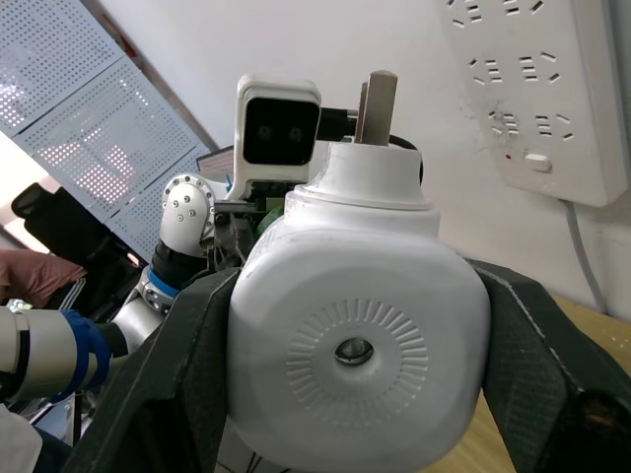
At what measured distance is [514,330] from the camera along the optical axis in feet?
0.239

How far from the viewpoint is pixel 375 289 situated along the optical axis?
78mm

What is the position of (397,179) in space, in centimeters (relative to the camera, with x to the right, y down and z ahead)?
(1.8, -1.2, 8.5)

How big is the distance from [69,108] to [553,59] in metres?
1.283

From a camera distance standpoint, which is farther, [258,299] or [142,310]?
[142,310]

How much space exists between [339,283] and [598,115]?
0.234m

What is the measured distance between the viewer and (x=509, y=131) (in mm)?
282

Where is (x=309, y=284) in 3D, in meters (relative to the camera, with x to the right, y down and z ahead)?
(-0.002, 0.010, 0.077)

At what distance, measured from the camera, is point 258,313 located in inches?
3.05

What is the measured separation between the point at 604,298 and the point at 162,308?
417mm

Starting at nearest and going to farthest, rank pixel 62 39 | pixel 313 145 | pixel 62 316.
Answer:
pixel 313 145
pixel 62 316
pixel 62 39

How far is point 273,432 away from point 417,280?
46 mm

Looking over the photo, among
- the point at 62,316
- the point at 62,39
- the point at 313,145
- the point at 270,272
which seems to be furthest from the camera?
the point at 62,39

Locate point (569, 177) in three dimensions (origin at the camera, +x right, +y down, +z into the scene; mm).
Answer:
(176, -41, 265)

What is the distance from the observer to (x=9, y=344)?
275 millimetres

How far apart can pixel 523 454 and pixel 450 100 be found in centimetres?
34.4

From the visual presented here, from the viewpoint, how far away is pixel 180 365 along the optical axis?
0.061 meters

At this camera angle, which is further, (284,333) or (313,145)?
(313,145)

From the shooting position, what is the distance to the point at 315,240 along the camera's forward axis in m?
0.078

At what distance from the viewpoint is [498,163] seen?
1.041 feet

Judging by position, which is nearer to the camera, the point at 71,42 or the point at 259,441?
the point at 259,441

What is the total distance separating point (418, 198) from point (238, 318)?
4.9 cm

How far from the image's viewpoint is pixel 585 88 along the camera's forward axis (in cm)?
22.0
